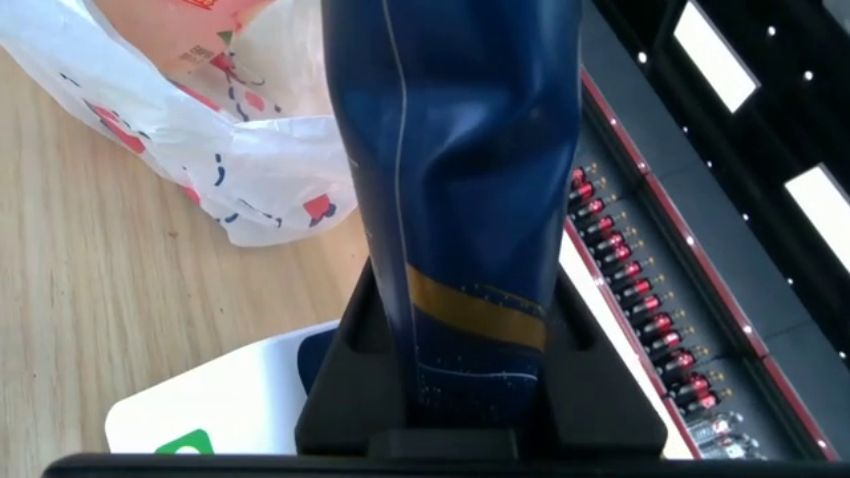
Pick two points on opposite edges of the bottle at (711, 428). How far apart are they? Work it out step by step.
Physical size ~ 18.2 cm
Endpoints: (692, 437), (740, 415)
Size in pixels = sqrt((740 - 692)**2 + (437 - 415)**2) = 53 px
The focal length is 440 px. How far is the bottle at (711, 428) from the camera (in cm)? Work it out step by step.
Depth = focal length * physical size / size in pixels = 440 * 18.2 / 53 = 151.1 cm
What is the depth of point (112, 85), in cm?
9.8
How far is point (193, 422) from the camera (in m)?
0.120
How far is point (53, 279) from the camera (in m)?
0.142
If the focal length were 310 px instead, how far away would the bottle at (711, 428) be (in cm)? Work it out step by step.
Depth = focal length * physical size / size in pixels = 310 * 18.2 / 53 = 106.5 cm
